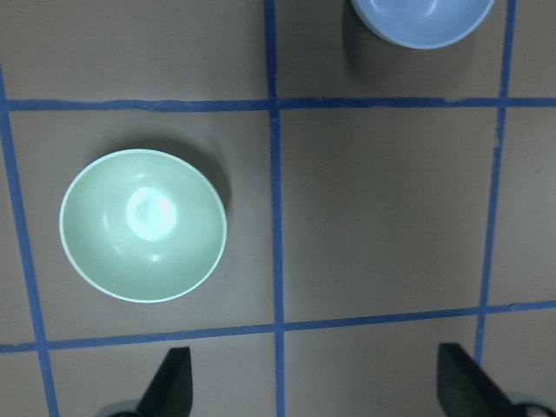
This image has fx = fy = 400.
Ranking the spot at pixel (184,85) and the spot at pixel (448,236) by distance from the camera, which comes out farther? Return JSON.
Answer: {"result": "spot at pixel (448,236)"}
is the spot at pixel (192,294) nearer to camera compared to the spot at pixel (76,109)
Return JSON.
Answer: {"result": false}
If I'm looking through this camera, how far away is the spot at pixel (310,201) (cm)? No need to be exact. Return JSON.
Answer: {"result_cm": 41}
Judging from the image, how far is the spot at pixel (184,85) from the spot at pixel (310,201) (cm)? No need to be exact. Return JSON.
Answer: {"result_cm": 17}
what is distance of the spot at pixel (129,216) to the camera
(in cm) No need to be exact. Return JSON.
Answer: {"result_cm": 38}
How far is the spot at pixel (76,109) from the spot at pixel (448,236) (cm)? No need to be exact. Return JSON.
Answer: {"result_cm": 40}
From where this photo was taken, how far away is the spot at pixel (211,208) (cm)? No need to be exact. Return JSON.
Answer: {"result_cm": 36}
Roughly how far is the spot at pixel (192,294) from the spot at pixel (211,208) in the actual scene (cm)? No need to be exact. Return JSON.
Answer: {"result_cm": 11}
